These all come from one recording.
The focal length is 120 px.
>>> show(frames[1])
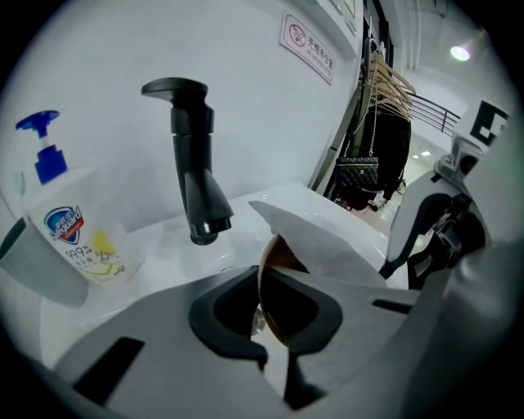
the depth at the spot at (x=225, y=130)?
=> 0.208 m
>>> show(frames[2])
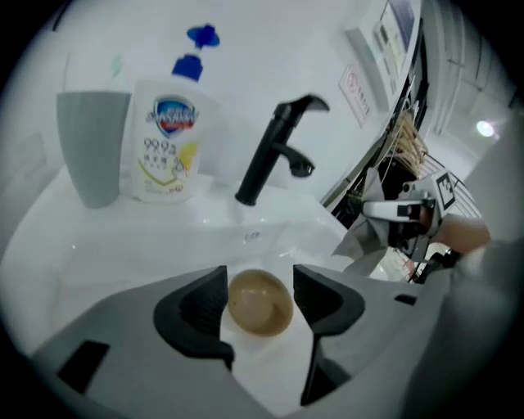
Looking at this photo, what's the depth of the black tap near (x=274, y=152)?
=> 0.177 m
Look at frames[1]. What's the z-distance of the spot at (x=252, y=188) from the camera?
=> 0.324 m
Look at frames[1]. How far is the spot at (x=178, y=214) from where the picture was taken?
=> 0.227 m
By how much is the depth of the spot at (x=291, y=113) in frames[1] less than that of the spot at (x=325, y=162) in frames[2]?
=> 0.147 m
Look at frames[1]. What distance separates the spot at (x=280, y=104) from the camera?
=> 0.243 m
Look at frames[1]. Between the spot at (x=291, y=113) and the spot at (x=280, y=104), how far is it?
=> 0.048 m
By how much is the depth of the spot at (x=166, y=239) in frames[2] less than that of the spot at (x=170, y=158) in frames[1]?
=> 0.042 m
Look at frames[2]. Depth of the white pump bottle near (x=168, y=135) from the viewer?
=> 0.094 m
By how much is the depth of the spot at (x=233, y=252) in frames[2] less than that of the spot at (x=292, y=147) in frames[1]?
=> 0.122 m
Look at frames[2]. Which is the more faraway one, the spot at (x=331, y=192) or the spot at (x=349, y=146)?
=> the spot at (x=331, y=192)
